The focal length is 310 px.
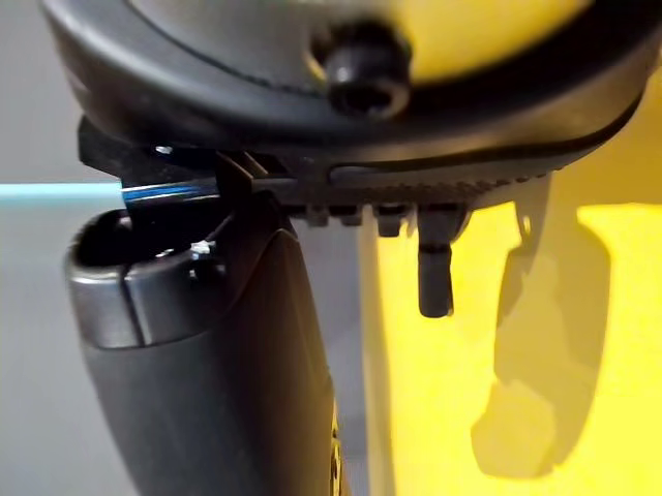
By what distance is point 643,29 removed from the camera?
49 millimetres

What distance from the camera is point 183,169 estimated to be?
61mm

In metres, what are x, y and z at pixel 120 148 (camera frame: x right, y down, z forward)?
(-0.045, -0.022, 0.065)

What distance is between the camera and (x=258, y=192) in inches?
2.70

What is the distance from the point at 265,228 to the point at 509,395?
122 millimetres

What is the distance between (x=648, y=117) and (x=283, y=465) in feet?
0.454

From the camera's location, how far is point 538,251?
4.55 inches

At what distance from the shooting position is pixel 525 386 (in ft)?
0.397

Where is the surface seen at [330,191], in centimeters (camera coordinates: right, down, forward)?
(-0.1, -1.5, 7.5)

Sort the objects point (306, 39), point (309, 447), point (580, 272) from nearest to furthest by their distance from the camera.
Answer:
1. point (306, 39)
2. point (309, 447)
3. point (580, 272)

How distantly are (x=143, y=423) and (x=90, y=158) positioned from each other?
0.061m

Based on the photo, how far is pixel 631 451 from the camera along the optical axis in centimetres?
9.5

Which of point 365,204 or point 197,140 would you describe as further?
point 365,204

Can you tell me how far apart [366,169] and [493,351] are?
104 millimetres

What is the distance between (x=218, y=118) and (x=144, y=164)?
22 mm

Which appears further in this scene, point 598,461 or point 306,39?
point 598,461

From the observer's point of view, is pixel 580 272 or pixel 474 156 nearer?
pixel 474 156

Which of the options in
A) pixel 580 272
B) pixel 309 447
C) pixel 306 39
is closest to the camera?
pixel 306 39

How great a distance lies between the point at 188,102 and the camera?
0.169ft

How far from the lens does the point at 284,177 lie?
70 mm

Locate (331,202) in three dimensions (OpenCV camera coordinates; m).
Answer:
(-0.001, -0.013, 0.081)

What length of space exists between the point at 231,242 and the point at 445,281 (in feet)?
0.321

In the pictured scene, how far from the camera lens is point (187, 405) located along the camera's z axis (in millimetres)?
50
